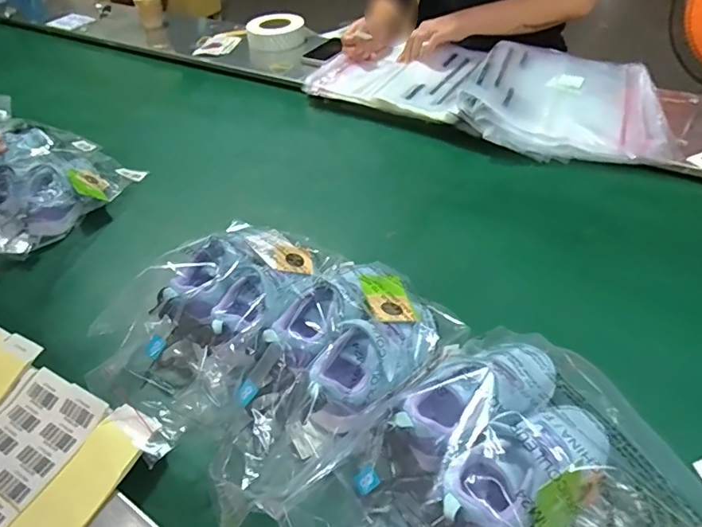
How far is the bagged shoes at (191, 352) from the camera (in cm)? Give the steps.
Opposite edges: (119, 417), (327, 255)
Real span ≈ 29.8 cm
Span in the image = √((327 − 119)² + (417 − 255)²) = 264 px
Focal length ≈ 480 px
Distance = focal length × real span ÷ span in the image = 480 × 29.8 ÷ 264 = 54.2 cm
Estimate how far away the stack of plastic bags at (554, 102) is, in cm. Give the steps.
Opposite edges: (459, 101), (673, 137)
Real span ≈ 37.8 cm
Span in the image = √((673 − 459)² + (137 − 101)²) = 217 px
Distance = focal length × real span ÷ span in the image = 480 × 37.8 ÷ 217 = 83.6 cm
